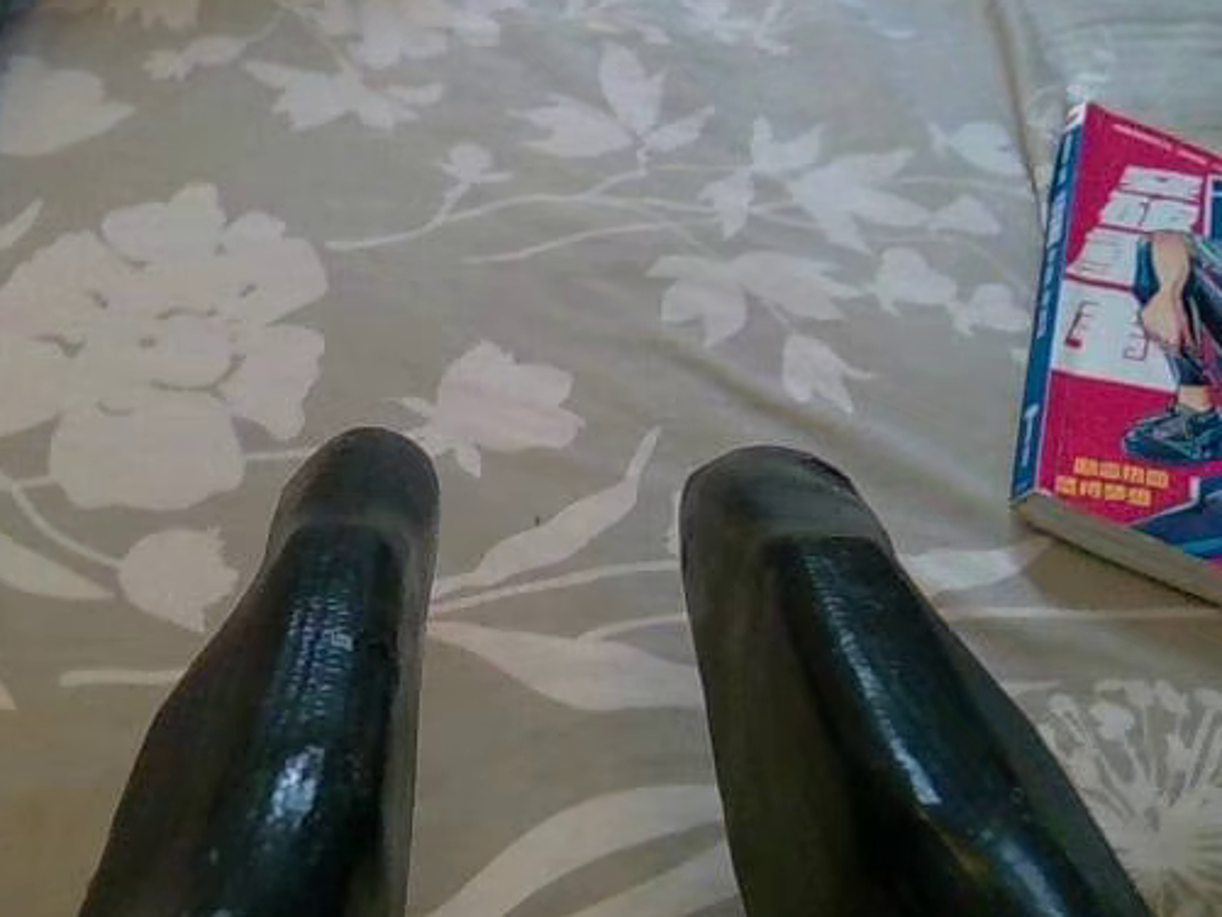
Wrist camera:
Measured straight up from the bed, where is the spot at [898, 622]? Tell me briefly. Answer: The spot at [898, 622] is 6.2in above the bed.
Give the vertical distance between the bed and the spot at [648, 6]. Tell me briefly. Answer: Relative to the bed, the height of the spot at [648, 6] is 0.0in.
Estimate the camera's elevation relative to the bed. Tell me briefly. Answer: The camera is 8.6in above the bed.
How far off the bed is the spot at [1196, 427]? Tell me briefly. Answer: Measured up from the bed, the spot at [1196, 427] is at 0.6in.
